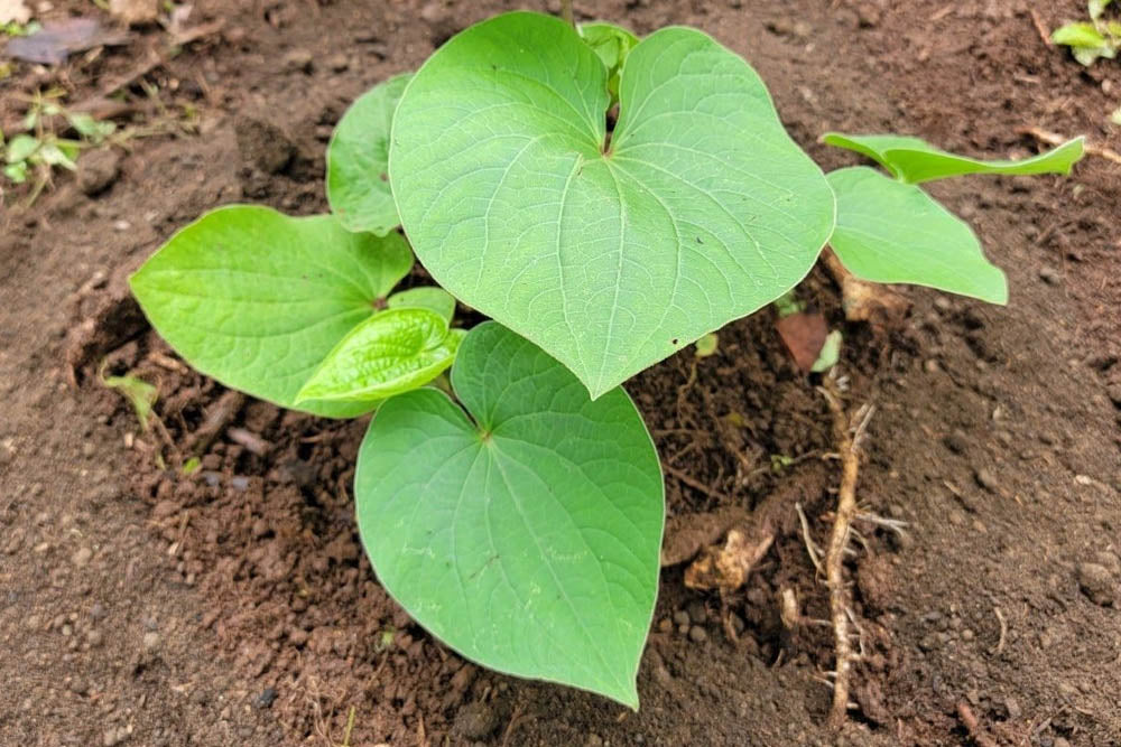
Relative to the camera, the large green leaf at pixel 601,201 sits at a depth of 36.4 cm.
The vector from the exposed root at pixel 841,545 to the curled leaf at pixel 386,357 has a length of 18.1 cm.
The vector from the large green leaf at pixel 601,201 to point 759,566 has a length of 16.1 cm.
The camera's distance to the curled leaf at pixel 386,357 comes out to 41.3 cm.
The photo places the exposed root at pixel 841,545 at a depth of 44.3 cm.
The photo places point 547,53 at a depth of 40.6 cm.
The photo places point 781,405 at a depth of 48.1 cm.
